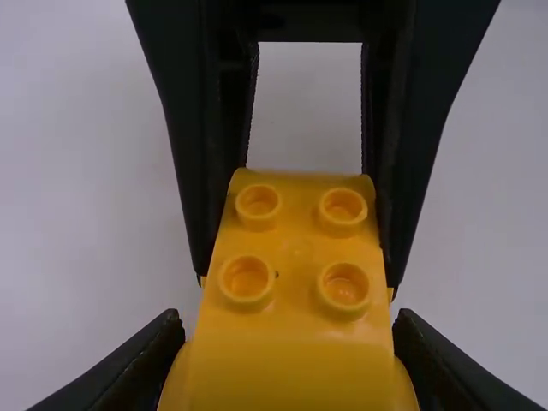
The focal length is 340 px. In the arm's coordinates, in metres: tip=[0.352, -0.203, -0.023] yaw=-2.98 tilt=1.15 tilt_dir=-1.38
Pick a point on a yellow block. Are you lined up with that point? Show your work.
Yellow block: pixel (294, 333)
Going straight down, the gripper lands at: (282, 329)
Offset right in the image: about 0.004 m
Offset up in the image: about -0.014 m
Image right, in the arm's axes = (cos(yaw), sin(yaw)) = (cos(-2.98), sin(-2.98)) = (-0.987, -0.161)
Image up, in the arm's axes = (-sin(yaw), cos(yaw)) = (0.161, -0.987)
Move = offset right * image right + offset up * image up = 0.004 * (-0.987, -0.161) + (-0.014) * (0.161, -0.987) = (-0.006, 0.013) m
New position = tip + move = (0.352, -0.203) + (-0.006, 0.013) = (0.346, -0.190) m
Length of the move = sqrt((-0.006)^2 + 0.013^2) = 0.014 m
Lined up (within 0.02 m)? 0.014 < 0.02, so yes
